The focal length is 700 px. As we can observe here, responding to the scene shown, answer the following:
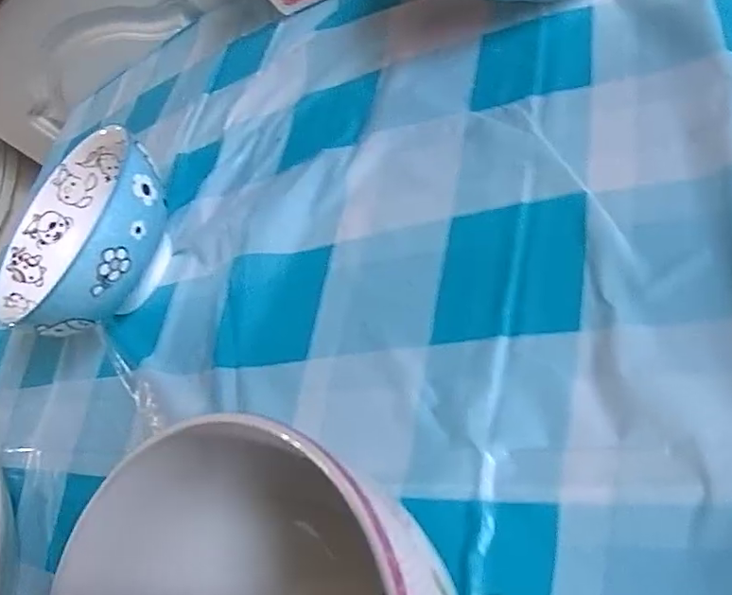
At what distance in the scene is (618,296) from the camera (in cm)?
21.1

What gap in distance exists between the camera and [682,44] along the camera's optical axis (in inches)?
9.73

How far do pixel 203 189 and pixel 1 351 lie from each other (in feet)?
0.779

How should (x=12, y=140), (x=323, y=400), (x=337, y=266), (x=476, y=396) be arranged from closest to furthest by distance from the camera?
(x=476, y=396)
(x=323, y=400)
(x=337, y=266)
(x=12, y=140)

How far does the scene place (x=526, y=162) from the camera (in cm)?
26.3

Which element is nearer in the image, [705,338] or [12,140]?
[705,338]

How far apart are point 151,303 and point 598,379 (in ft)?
0.842

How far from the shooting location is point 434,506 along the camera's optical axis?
0.699ft

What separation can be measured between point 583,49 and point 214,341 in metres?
0.208

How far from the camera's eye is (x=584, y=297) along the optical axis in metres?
0.219

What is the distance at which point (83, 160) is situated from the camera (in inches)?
15.84

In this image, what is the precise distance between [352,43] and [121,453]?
25.1 cm

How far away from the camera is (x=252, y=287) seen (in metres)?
0.324

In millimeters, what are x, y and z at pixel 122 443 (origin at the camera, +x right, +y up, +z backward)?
(-123, -68, -334)

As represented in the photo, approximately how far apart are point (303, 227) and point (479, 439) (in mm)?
147

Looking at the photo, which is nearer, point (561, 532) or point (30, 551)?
point (561, 532)

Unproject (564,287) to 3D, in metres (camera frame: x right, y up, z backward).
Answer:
(0.064, 0.005, -0.225)

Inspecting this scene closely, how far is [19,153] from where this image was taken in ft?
2.796

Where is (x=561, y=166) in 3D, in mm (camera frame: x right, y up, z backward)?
(70, 51, -252)

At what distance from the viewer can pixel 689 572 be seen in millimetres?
156

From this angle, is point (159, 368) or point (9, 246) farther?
point (9, 246)

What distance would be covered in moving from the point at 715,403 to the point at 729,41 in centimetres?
15.1

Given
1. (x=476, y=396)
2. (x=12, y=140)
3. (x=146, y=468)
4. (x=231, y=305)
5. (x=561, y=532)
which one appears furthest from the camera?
(x=12, y=140)
